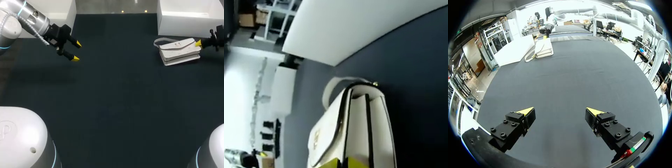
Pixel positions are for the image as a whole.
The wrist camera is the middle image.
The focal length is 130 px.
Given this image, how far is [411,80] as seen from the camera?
14.9cm

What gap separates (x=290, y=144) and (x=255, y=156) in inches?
8.89

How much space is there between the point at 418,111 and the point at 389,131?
1.82 inches

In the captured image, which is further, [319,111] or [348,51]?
[319,111]

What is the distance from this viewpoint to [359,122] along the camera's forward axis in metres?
0.13

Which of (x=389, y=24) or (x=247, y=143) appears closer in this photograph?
(x=389, y=24)

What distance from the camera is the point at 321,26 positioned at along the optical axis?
20.8 cm

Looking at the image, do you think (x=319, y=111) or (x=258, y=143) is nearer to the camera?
(x=319, y=111)

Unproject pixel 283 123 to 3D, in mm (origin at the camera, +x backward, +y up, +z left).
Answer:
(-1075, -340, 478)

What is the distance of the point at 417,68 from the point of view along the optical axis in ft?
0.47

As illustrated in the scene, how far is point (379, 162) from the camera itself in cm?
10.9

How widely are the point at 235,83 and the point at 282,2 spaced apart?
2263 millimetres

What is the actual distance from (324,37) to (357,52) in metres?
0.08

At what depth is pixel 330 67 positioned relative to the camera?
0.39m

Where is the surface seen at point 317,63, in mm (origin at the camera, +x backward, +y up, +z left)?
(-505, 81, 72)

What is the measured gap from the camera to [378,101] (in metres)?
0.15

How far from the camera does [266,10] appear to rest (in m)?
2.43
